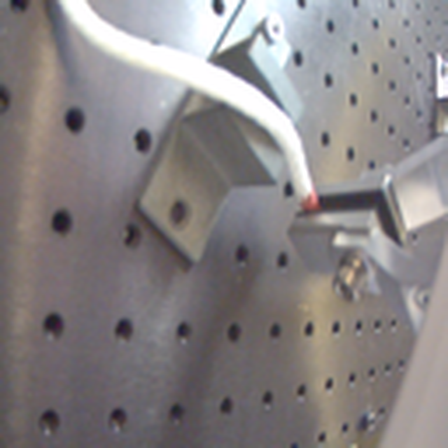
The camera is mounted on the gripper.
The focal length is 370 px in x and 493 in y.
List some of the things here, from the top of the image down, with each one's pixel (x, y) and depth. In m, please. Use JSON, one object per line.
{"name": "silver screw", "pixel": [274, 26], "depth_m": 0.153}
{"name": "white cable", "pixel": [187, 68], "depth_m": 0.099}
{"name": "gray metal bracket", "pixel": [208, 152], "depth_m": 0.134}
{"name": "silver screw", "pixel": [369, 421], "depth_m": 0.228}

